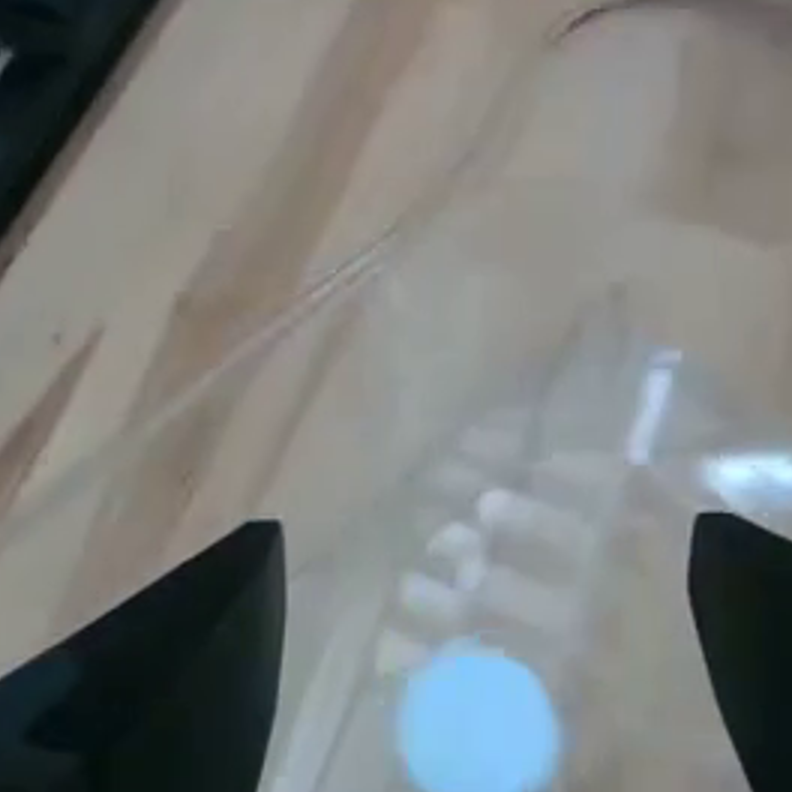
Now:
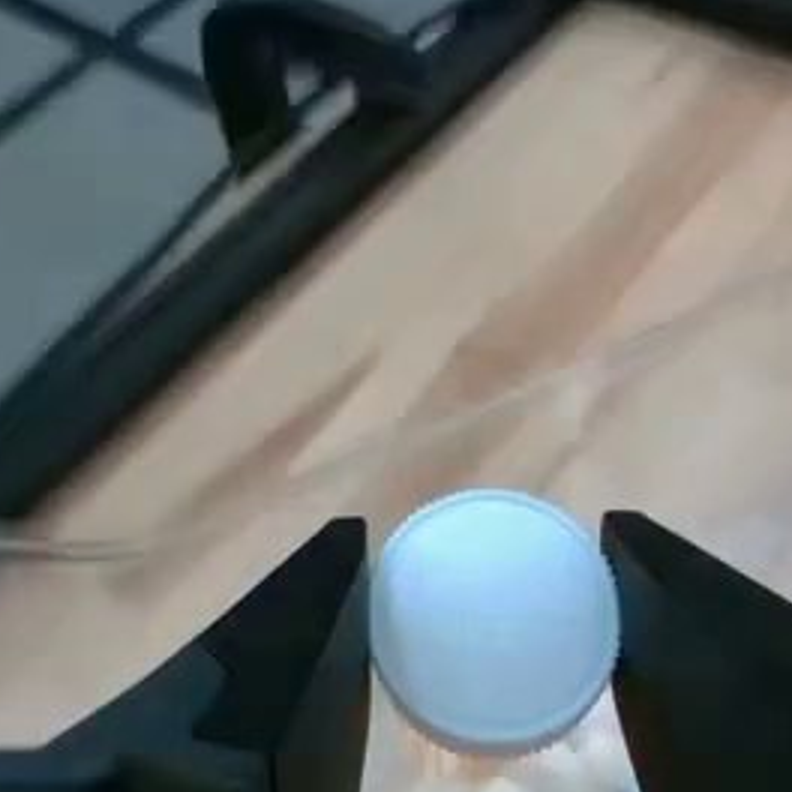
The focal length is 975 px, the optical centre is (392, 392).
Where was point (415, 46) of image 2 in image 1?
out of view
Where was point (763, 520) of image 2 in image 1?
[507, 410]
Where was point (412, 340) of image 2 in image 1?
[130, 307]
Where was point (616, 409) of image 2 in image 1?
[349, 331]
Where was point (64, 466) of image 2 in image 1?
out of view
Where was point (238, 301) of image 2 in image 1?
out of view
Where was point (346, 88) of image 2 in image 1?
out of view
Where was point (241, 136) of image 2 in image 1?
out of view
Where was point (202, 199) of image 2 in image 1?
out of view
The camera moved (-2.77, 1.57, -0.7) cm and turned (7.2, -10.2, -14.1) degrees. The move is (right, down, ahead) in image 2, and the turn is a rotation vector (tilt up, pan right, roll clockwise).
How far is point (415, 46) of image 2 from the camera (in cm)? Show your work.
Match in image 1: out of view, so can't triangulate
Depth by eye ≈ 34.2 cm
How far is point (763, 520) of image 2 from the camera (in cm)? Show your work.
Match in image 1: (507, 410)
Lens distortion: small
Corrected for the turn = (507, 410) rotated by (-7.2, 10.2, 14.1) degrees = (666, 587)
Shift in x = 666 - 763 = -97 px
Pixels from centre = 666 - 392 = 274 px
Depth = (focal length × move right - pixels from centre × move ahead) / shift = (975 × (-2.77) - 274 × (-0.7)) / (-97) = (-2700.75 - (-191.8)) / (-97) = -2508.95 / (-97) = 25.9 cm
